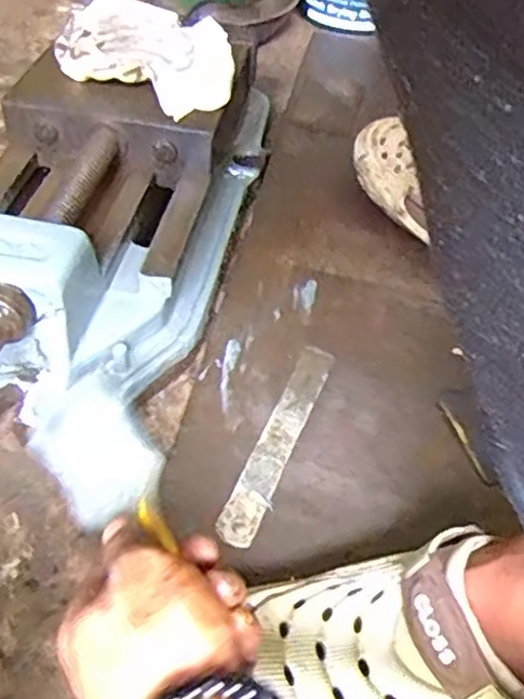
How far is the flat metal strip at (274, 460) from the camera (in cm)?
46.3
